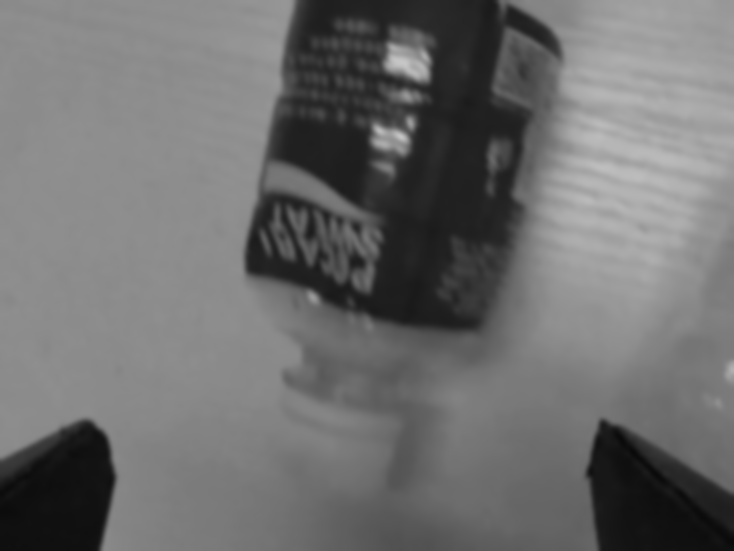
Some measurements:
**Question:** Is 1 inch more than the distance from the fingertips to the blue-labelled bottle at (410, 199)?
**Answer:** nope

